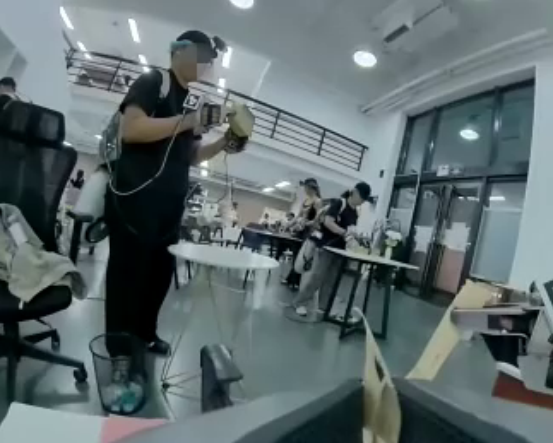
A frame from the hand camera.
Input: Between pixel column 257, row 69 and the black tap at column 220, row 375, what's the distance? (Unit: meters)
Output: 7.67 metres
Input: Roughly how far is pixel column 262, row 377 from pixel column 475, row 378 in the actual scene? (Unit: meters)
Output: 1.66 metres
Input: Need depth of the black tap at column 220, row 375 from the camera. (Unit: meters)
Output: 0.28 metres
